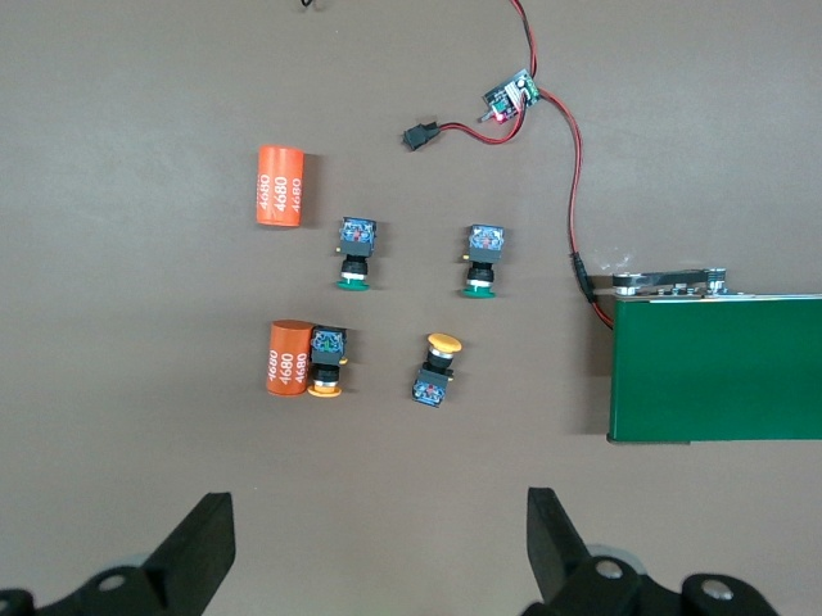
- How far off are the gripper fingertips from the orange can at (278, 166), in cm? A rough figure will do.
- I'd put it at 43 centimetres.
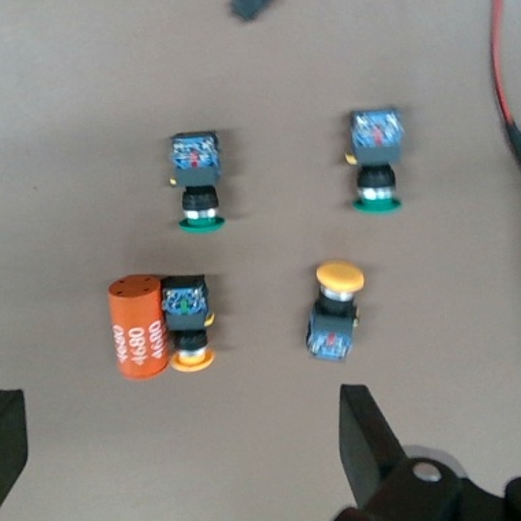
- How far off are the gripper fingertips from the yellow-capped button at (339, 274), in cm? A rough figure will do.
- I'd put it at 29 centimetres.
